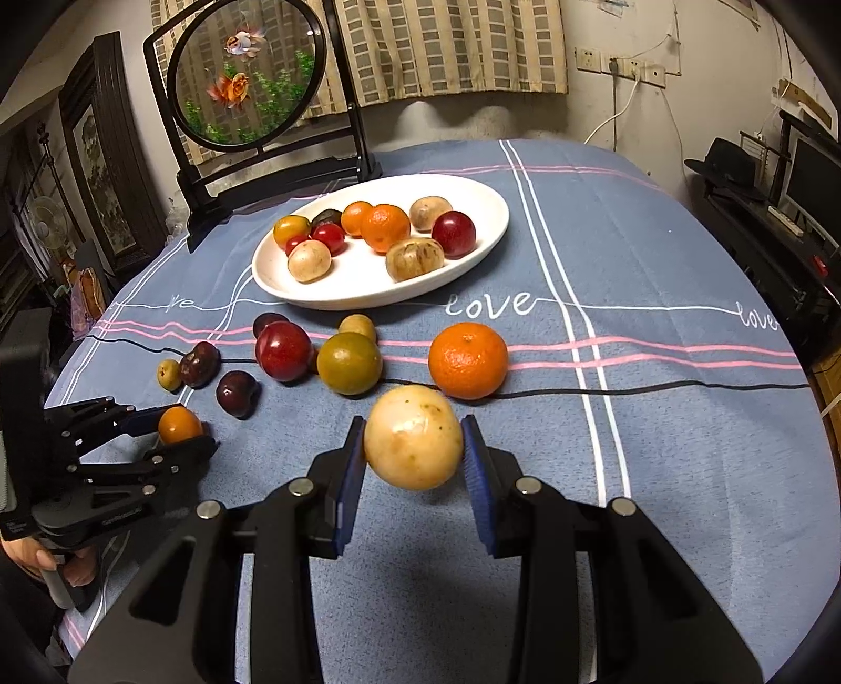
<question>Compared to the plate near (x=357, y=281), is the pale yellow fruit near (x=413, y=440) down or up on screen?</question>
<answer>down</answer>
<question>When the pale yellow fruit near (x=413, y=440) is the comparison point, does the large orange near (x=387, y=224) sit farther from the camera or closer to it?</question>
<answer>farther</answer>
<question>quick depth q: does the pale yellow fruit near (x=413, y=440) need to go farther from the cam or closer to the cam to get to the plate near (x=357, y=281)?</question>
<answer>farther</answer>
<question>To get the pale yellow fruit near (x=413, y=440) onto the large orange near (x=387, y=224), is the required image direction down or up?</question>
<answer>up</answer>
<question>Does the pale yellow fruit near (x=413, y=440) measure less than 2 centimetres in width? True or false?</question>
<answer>false</answer>
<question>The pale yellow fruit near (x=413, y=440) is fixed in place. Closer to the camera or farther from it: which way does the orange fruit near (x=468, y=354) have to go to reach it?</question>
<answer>closer</answer>
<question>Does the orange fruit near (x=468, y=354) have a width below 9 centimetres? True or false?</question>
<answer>true</answer>
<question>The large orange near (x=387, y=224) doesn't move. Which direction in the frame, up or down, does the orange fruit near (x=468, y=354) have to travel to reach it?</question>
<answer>up</answer>
